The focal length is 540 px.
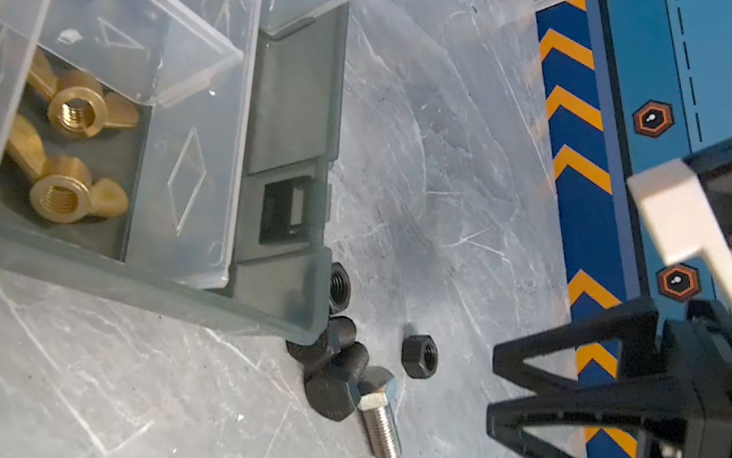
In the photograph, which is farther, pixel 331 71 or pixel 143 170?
pixel 331 71

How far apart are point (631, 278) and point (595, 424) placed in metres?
0.57

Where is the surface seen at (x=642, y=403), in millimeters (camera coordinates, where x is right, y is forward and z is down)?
(104, 229, 63)

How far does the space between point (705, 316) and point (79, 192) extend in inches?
11.20

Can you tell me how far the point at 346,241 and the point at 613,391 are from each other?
148 millimetres

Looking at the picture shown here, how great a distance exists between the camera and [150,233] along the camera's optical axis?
7.08 inches

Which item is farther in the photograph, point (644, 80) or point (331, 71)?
point (644, 80)

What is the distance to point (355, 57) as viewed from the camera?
357 mm

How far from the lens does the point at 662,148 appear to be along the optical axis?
75.9cm

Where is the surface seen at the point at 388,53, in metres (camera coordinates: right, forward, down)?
(0.013, 0.397, -0.118)

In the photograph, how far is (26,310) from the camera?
6.28 inches

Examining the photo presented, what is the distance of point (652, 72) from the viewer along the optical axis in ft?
2.55

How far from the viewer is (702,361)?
0.25 metres

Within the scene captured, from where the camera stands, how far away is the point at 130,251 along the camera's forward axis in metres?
0.18

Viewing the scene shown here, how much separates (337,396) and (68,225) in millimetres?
148

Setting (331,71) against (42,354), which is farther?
(331,71)

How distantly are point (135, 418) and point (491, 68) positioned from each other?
49.9 cm

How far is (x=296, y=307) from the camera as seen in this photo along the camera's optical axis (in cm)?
21.5

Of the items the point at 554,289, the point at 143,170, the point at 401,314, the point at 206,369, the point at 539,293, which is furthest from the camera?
the point at 554,289

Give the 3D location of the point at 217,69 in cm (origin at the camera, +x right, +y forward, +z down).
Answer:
(-5.1, 18.0, -5.1)

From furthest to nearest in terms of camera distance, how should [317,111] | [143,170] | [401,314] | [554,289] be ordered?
[554,289]
[401,314]
[317,111]
[143,170]

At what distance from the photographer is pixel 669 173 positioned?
23.1 centimetres

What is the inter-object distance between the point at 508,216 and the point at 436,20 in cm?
19.5
